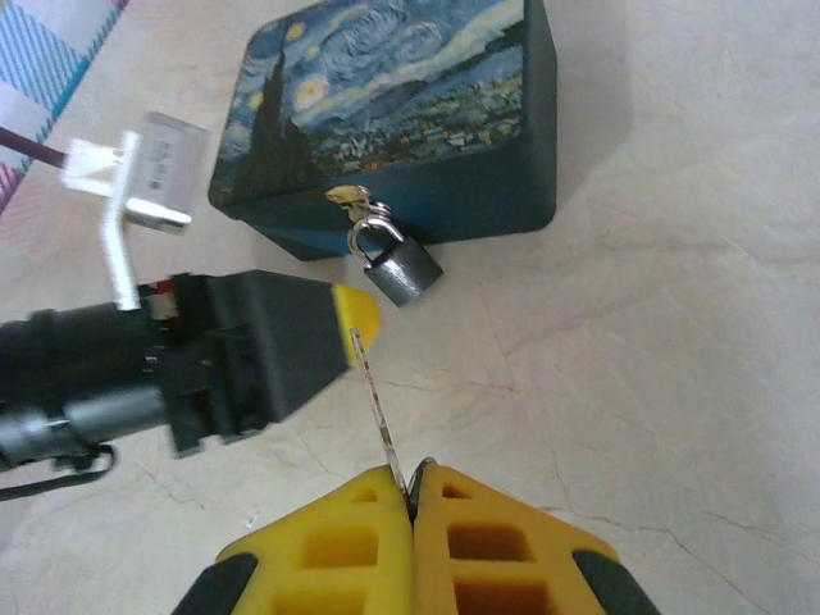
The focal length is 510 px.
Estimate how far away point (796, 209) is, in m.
0.21
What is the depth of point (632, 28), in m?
0.28
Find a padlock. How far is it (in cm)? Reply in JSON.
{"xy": [402, 272], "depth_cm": 26.1}
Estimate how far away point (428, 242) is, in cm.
28.1
